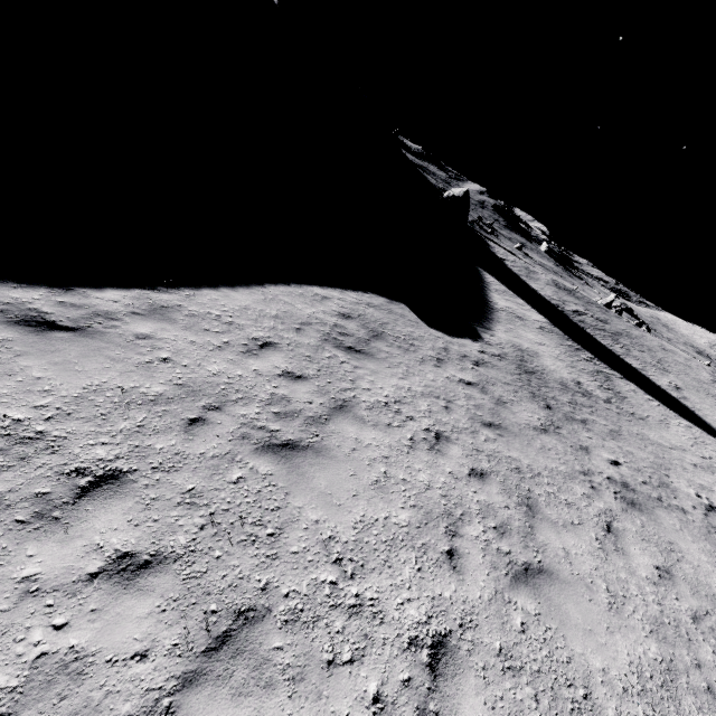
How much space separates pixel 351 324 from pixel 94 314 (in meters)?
6.14

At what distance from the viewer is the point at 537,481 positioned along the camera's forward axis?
25.9 feet

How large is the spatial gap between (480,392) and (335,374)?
16.6ft

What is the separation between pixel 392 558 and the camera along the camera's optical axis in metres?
4.66

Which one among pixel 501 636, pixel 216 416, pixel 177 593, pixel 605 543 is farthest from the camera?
pixel 605 543

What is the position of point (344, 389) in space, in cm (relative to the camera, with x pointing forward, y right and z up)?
(752, -29, -67)

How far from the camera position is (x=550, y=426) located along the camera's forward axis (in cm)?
1098

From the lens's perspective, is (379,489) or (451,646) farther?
(379,489)

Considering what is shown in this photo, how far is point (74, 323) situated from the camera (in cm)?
580

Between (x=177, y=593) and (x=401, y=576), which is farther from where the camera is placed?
(x=401, y=576)

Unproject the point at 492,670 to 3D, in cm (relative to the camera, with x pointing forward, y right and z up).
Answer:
(399, 150, -348)

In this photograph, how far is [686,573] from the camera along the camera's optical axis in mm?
7383

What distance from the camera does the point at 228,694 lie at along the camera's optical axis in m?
3.00

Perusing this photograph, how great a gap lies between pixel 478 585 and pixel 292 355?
5.24 meters

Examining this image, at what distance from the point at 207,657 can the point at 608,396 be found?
19730mm

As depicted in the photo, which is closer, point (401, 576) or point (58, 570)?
point (58, 570)

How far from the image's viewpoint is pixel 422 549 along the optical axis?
496cm

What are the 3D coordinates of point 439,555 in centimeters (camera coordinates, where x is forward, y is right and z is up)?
(499, 113, -275)

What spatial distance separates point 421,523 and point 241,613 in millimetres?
2779

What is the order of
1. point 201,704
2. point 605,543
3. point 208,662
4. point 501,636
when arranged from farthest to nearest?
point 605,543 > point 501,636 > point 208,662 > point 201,704

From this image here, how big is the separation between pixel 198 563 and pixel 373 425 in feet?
12.5

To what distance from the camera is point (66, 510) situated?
363cm

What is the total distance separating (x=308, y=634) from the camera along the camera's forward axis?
3.58 metres
